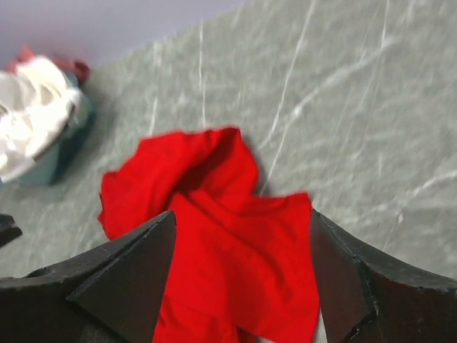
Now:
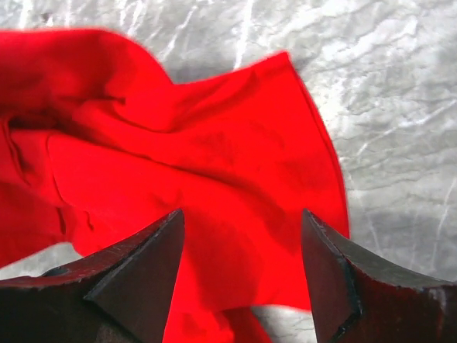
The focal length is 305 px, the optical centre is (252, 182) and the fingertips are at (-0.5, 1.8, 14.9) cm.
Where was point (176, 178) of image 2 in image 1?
[232, 240]
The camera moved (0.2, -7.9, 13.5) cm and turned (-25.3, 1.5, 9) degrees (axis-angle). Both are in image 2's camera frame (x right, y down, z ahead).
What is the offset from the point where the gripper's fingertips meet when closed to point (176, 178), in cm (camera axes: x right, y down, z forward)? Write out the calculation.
Same point in image 1: (232, 240)
Lens distortion: small
Without the rotation = (232, 240) rotated by (25.3, -1.5, -9) degrees = (222, 107)
Disparity in y = 107 − 178 = -71 px
Pixels from centre = 107 − 182 = -75 px
Depth = (focal length × move down − pixels from centre × move ahead) ÷ disparity = (305 × (-7.9) − (-75) × 13.5) ÷ (-71) = (-2409.5 − (-1012.5)) ÷ (-71) = -1397 ÷ (-71) = 19.7 cm
Right of the camera = (x − centre x) × depth ÷ focal length = (176 − 252) × 19.7 ÷ 305 = -4.9 cm
Down from the camera = (y − centre y) × depth ÷ focal length = (178 − 182) × 19.7 ÷ 305 = -0.3 cm
Offset = (right, down, depth) − fingertips = (-4.9, -0.3, 19.7) − (-0.5, 1.8, 14.9) = (-4.4, -2.1, 4.8) cm
Would the fingertips close on that exact spot? no
